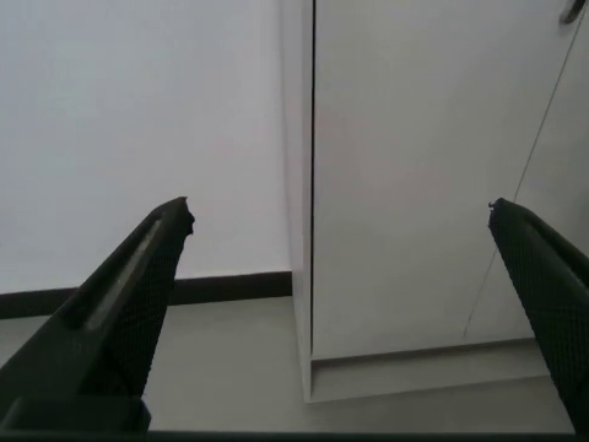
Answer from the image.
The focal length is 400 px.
(1) The point at <561, 364> further away than the cabinet located at <411, 146>? (yes/no)
Solution: no
(2) Can you tell me which is farther away, the point at <9, 258> or the point at <354, 285>? Reply in plain English.
Solution: As for the point at <9, 258> and the point at <354, 285>, the farther away is the point at <9, 258>.
(3) Could you figure out which of the point at <500, 350> and the point at <17, 22> is farther away? Reply in plain English.
Solution: Between the point at <17, 22> and the point at <500, 350>, the one that lies farther from the camera is the point at <500, 350>.
(4) Can you estimate how far the cabinet located at <411, 146> is from the point at <87, 101>? Measure in millimetres. Reply in plain English.
Solution: Between the point at <87, 101> and the cabinet located at <411, 146>, the distance is 434 mm.
